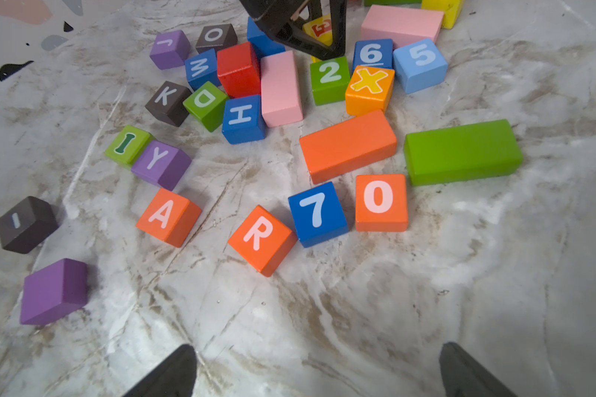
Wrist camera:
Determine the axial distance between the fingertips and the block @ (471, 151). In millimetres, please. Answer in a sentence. To be level with the block @ (471, 151), the gripper must still advance 85 mm.
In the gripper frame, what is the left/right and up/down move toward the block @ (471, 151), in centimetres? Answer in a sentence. The sideways and vertical offset from the gripper's axis to the block @ (471, 151) is 8.8 cm right and 5.3 cm up.
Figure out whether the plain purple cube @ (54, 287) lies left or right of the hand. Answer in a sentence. With respect to the fingers, the plain purple cube @ (54, 287) is located on the left.
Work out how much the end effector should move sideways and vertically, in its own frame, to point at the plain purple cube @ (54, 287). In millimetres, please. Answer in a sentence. The sideways and vertical offset from the gripper's axis to the plain purple cube @ (54, 287) is 168 mm left and 22 mm down.
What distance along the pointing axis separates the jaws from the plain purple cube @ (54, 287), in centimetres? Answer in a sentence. The plain purple cube @ (54, 287) lies ahead of the gripper tips, along the gripper axis, by 5.9 cm.
